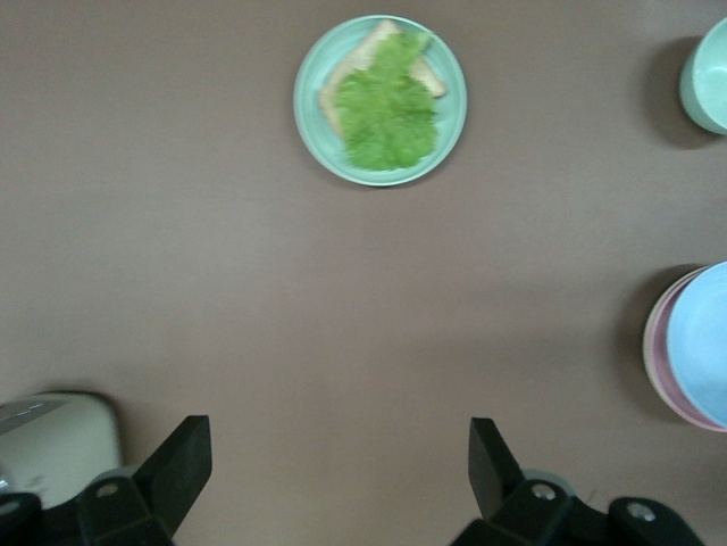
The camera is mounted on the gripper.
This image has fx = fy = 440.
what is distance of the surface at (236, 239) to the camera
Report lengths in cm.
54.7 cm

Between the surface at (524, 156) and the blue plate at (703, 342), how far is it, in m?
0.316 m

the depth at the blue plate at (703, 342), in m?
0.533 m

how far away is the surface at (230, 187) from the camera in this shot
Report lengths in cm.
54.3 cm

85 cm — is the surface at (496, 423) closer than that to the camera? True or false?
True

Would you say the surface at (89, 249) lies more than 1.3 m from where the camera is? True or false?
False

